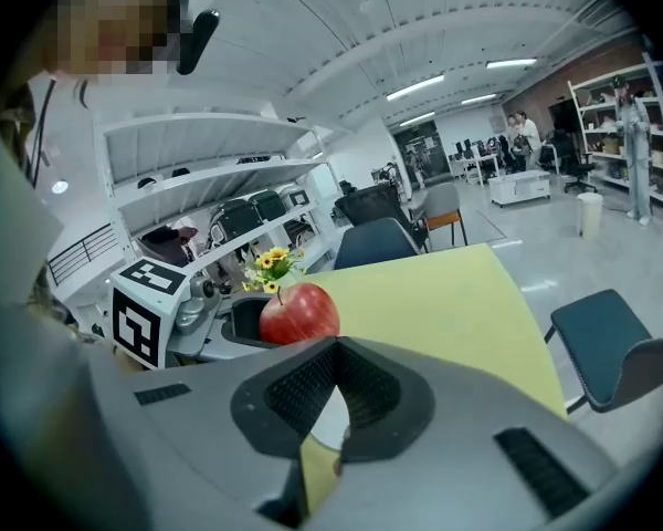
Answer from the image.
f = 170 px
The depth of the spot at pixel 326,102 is 2.545 meters.
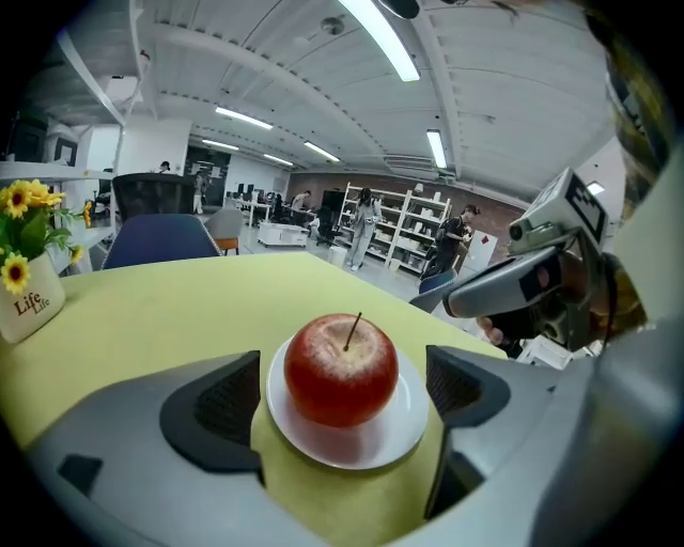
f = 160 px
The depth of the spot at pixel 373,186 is 4.545 meters.
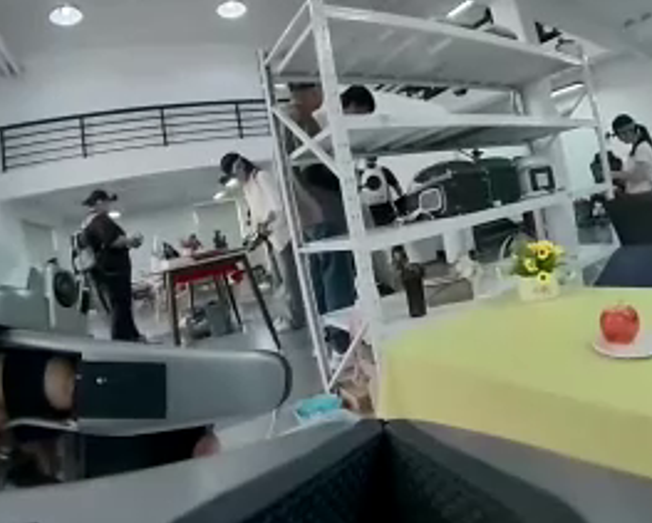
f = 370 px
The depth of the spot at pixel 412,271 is 1.444 meters.
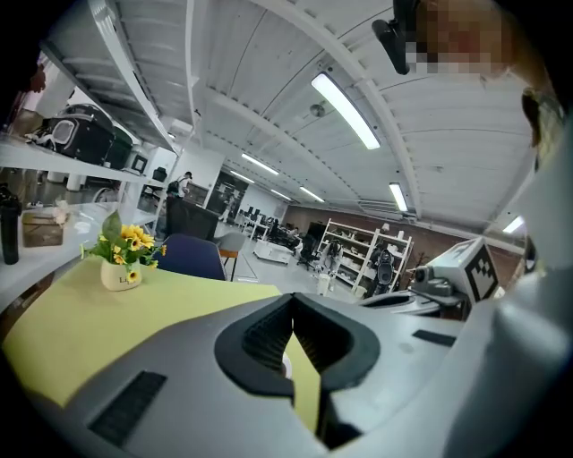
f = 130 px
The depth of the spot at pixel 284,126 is 2.357 meters.
